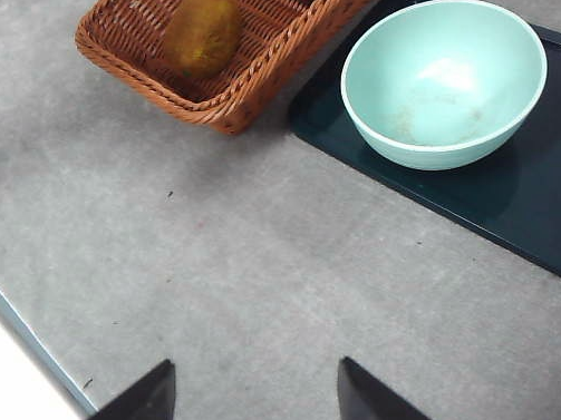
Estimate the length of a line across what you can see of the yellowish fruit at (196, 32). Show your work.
True span ≈ 6.0 cm
Edges: (168, 22), (237, 48)
Span in pixels = √((237 − 168)² + (48 − 22)²) = 74 px
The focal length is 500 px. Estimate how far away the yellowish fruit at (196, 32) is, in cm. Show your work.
Distance = focal length × true span ÷ span in pixels = 500 × 6.0 ÷ 74 = 40.5 cm
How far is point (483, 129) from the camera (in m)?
0.34
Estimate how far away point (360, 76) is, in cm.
34.5
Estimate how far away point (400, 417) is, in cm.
9.1
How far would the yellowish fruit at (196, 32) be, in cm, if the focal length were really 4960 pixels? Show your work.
Distance = focal length × true span ÷ span in pixels = 4960 × 6.0 ÷ 74 = 402.2 cm
